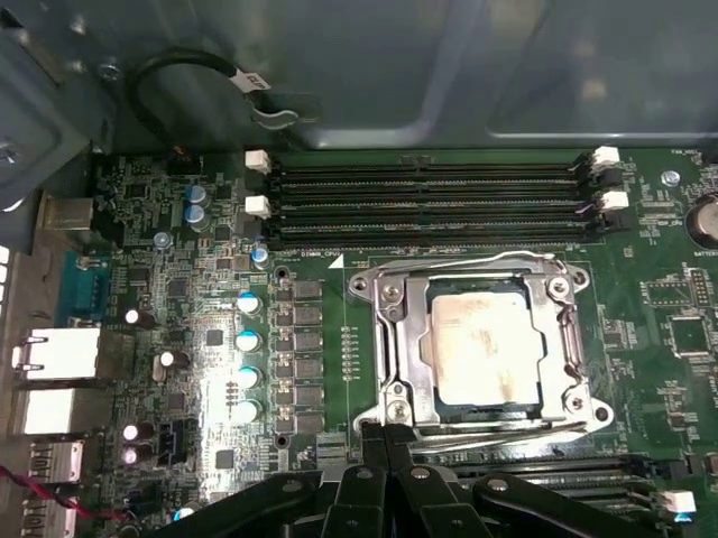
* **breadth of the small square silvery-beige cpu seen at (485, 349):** 4.6 cm
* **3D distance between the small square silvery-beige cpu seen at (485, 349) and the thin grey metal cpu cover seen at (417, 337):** 2.6 cm
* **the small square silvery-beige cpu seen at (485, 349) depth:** 17.3 cm
